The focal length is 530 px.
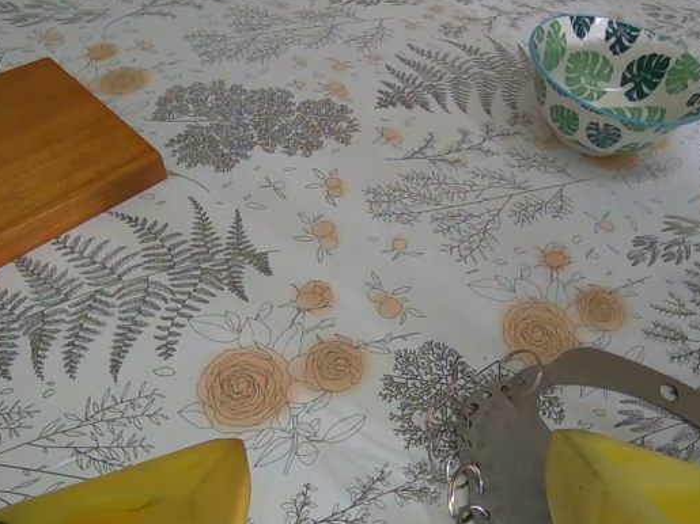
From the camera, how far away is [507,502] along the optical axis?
0.703 ft

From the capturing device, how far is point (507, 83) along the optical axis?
399mm

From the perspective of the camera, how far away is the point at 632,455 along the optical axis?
0.248ft

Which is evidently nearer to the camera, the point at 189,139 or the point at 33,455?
the point at 33,455

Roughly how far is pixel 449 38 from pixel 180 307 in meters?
0.31

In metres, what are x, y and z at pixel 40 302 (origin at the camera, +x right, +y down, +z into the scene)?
(-0.146, 0.019, 0.259)

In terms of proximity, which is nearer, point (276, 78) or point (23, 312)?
point (23, 312)

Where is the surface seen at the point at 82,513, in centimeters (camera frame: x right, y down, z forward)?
(-3.6, 3.4, 7.3)

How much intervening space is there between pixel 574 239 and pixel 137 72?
1.011 feet

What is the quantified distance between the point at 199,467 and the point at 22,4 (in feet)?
1.50

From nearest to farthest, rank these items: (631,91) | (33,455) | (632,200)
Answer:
(33,455)
(632,200)
(631,91)

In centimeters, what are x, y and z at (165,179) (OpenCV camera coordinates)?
(-10.6, -4.7, 31.2)

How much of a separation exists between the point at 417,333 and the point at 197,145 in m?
0.18

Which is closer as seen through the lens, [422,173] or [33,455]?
[33,455]

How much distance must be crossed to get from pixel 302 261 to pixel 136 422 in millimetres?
109

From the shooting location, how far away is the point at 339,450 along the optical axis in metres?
0.23

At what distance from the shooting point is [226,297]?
26.7 cm

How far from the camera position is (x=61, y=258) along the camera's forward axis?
275 mm

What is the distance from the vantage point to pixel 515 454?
227 mm

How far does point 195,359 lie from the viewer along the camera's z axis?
0.807ft

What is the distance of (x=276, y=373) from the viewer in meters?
0.24

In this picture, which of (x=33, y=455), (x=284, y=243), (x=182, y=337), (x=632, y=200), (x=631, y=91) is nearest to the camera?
(x=33, y=455)

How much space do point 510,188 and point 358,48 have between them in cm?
17.3
